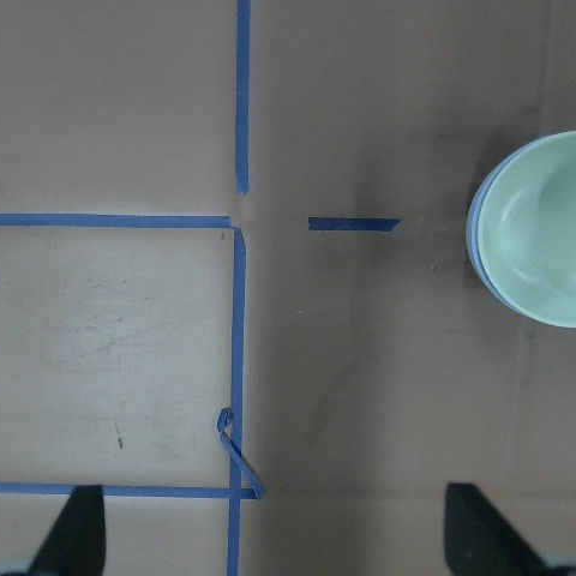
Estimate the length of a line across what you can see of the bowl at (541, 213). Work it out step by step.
True size ≈ 12.9 cm
Opposite edges: (541, 138), (541, 321)
Size in pixels = 321 − 138 = 183 px
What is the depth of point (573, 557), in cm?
49.6
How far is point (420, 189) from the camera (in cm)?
44.9
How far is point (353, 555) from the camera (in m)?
0.500
